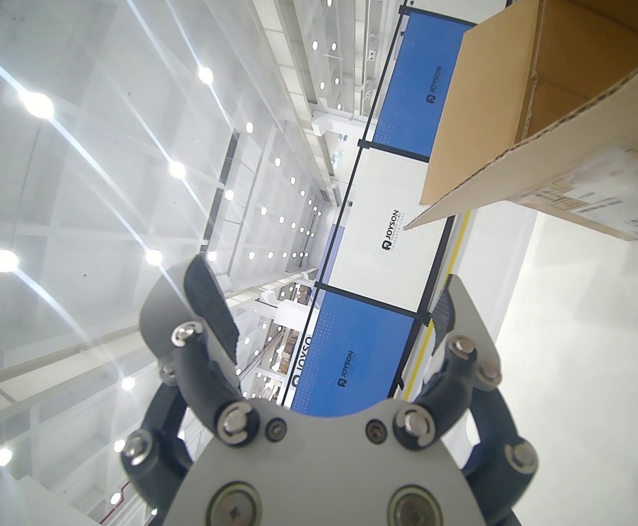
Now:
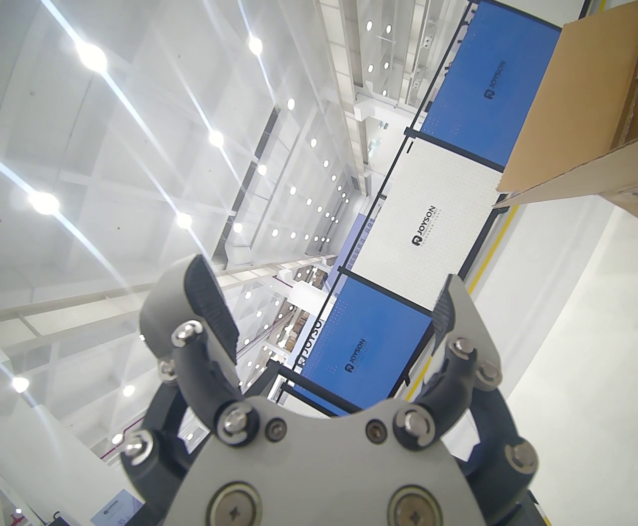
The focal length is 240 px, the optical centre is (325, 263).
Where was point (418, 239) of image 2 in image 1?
[388, 243]
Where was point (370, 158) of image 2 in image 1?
[335, 169]
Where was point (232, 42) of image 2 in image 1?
[181, 75]
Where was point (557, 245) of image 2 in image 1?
[514, 231]
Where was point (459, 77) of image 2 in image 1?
[401, 85]
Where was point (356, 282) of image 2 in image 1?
[334, 294]
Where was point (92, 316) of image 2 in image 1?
[68, 372]
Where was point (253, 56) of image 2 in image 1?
[204, 85]
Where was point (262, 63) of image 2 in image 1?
[215, 91]
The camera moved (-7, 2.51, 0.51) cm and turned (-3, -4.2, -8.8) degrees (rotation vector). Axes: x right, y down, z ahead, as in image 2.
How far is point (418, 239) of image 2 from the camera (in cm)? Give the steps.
Same point in image 1: (388, 243)
Lens distortion: small
Without the rotation = (388, 243) rotated by (3, 4.2, 8.8) degrees = (411, 241)
Shift in x = 411 - 418 = -7 px, too small to triangulate
Depth ~ 226.1 cm
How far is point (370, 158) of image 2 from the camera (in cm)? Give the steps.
Same point in image 1: (335, 169)
Lens distortion: small
Without the rotation = (335, 169) rotated by (3, 4.2, 8.8) degrees = (369, 158)
Shift in x = 369 - 370 = -1 px, too small to triangulate
Depth ~ 1220.2 cm
